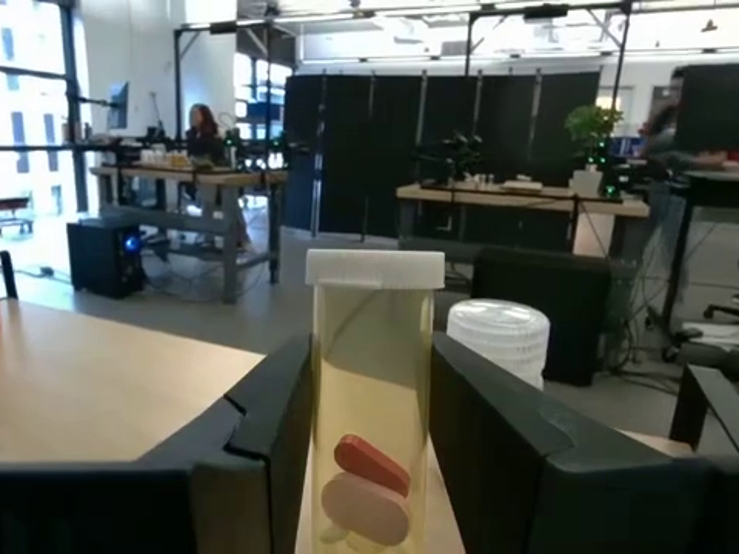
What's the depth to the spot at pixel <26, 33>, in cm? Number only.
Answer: 388
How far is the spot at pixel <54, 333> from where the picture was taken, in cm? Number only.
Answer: 29
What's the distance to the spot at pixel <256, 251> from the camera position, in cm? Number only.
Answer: 356
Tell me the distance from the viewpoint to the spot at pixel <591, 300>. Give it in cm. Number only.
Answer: 237
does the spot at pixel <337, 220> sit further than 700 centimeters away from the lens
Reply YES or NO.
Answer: NO.
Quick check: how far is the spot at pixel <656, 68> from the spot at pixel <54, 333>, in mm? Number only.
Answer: 4460
